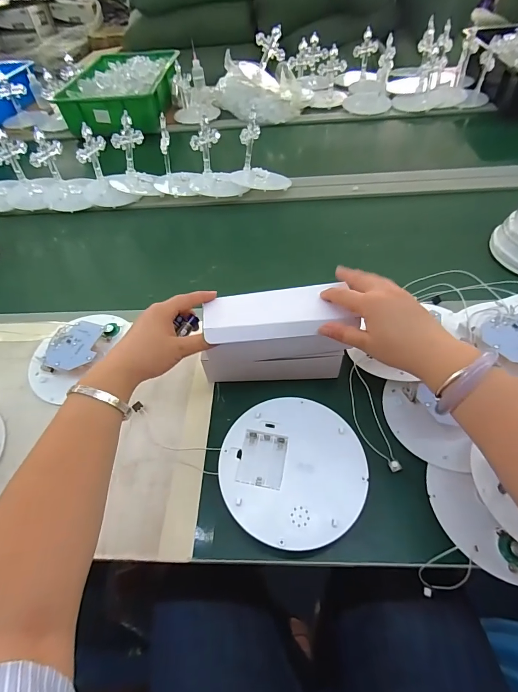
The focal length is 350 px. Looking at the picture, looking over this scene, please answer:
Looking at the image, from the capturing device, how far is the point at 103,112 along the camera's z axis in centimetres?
87.8

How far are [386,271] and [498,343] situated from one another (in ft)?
1.146

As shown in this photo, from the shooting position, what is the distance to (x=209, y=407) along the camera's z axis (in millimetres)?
448

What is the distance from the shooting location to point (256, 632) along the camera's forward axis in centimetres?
46.7

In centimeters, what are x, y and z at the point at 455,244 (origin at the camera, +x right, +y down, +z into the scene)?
(34.4, -17.7, 61.2)

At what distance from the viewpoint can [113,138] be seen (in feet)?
2.196

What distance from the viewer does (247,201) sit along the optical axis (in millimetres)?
718

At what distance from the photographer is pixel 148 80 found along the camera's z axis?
0.904 meters

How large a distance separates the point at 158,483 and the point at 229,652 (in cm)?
25.1

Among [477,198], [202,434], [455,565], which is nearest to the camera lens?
[455,565]

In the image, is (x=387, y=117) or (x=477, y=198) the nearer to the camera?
(x=477, y=198)

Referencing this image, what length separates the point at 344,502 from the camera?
1.137ft

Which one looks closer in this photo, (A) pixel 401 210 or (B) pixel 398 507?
(B) pixel 398 507

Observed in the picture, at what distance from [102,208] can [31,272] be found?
196 millimetres

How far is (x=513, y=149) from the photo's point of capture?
92.1 cm

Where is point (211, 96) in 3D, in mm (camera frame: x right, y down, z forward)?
(-129, -674, 947)

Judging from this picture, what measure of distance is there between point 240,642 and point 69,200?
82.8 cm

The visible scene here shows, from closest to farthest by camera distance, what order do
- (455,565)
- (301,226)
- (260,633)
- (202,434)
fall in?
(455,565)
(202,434)
(260,633)
(301,226)

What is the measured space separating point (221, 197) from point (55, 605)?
0.672 metres

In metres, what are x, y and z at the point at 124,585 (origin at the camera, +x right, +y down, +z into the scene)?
(-0.239, 0.426, 0.624)

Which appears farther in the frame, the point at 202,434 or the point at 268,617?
the point at 268,617

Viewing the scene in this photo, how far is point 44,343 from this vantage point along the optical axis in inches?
19.81

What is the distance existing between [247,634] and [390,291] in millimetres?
469
